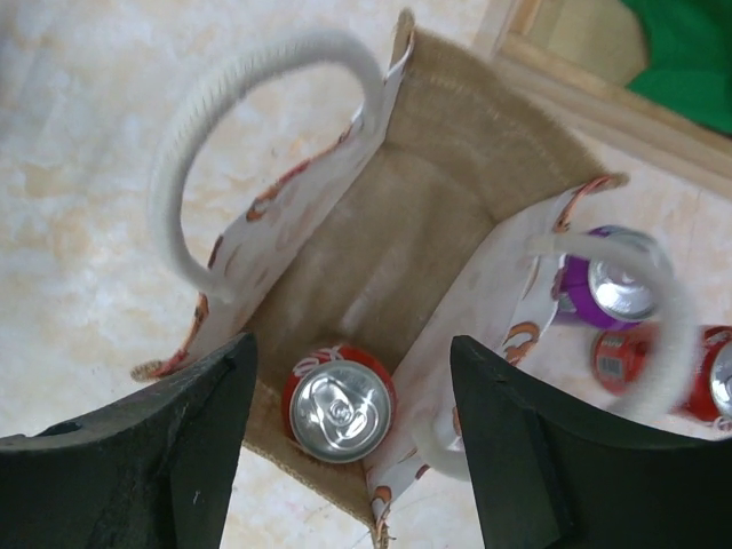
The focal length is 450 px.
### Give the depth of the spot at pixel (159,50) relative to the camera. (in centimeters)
about 35.4 cm

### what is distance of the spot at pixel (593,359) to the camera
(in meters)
about 0.371 m

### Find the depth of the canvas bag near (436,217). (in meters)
about 0.367 m

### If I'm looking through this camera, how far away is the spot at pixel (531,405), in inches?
about 3.3 in

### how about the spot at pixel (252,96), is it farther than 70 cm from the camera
no

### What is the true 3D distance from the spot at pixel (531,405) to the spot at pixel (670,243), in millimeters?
about 388 mm

